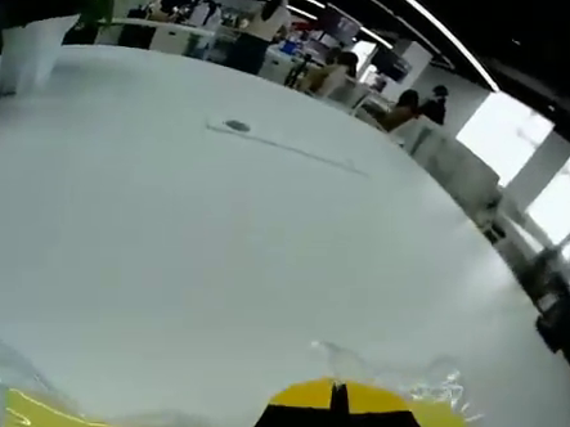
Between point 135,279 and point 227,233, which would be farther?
point 227,233

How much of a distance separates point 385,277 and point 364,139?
0.583 metres

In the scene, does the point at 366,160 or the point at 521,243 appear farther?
the point at 521,243

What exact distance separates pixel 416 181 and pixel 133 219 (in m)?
0.658

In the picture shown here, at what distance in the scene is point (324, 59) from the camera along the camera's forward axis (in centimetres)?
287.8

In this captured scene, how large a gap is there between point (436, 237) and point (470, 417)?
0.321m

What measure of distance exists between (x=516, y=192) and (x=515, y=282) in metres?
4.515

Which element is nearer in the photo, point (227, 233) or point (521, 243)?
point (227, 233)

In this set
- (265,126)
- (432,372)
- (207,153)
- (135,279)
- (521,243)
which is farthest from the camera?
(521,243)

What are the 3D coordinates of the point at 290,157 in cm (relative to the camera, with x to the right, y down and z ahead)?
(0.6, -8.0, 38.8)

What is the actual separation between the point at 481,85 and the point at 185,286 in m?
6.251

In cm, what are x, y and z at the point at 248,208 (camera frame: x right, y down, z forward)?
(-3.3, -0.4, 24.9)

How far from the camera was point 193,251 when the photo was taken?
7.20 inches

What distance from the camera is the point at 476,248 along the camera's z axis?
1.589 ft

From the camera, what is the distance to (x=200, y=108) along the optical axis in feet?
1.332

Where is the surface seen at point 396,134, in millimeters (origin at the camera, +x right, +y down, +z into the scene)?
(1236, -948, 2861)

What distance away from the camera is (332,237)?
0.268m

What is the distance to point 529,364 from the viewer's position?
227mm

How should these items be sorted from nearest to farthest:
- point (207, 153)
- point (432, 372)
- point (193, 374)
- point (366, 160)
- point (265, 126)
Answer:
1. point (193, 374)
2. point (432, 372)
3. point (207, 153)
4. point (265, 126)
5. point (366, 160)

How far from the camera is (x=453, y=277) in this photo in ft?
1.060

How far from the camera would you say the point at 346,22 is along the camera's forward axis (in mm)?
2626

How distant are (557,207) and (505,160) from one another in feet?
4.402

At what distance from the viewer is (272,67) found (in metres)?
2.726
